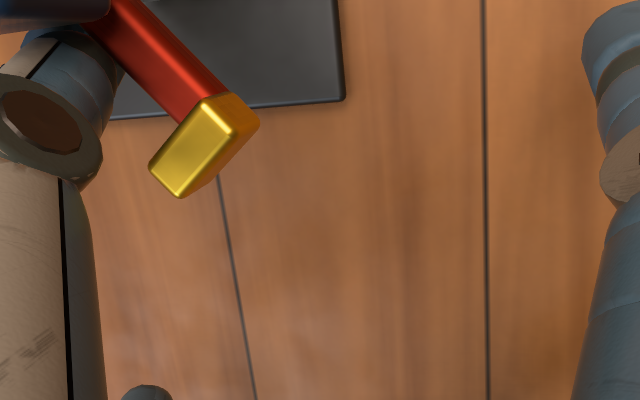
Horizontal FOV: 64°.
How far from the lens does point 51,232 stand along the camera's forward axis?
0.210ft

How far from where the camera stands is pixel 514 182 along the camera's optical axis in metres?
0.173

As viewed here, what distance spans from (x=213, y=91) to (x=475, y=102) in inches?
3.83

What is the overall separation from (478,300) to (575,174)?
0.186ft

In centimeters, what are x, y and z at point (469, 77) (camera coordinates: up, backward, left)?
(4.0, -16.6, -4.9)

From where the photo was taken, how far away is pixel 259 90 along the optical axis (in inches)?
7.05

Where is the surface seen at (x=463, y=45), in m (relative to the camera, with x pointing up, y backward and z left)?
(0.050, -0.164, -0.046)

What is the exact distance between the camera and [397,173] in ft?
0.597

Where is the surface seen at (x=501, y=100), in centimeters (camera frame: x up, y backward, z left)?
(3.3, -16.6, -5.9)

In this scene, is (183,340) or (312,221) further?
(183,340)

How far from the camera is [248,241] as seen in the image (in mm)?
205

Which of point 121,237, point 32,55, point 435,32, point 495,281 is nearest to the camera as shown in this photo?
point 32,55

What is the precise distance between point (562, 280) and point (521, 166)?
0.146ft

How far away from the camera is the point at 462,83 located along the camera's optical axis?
167mm

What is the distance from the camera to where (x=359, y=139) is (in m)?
0.181

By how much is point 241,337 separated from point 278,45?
124 mm

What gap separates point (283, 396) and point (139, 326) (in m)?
0.073

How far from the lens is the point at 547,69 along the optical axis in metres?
0.160

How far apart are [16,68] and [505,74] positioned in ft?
0.449

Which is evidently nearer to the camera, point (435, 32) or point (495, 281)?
point (435, 32)

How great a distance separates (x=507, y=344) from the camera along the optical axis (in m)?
0.192

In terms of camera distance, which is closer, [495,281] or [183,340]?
[495,281]

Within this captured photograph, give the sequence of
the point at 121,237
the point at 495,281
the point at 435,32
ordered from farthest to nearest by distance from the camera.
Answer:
the point at 121,237 > the point at 495,281 > the point at 435,32
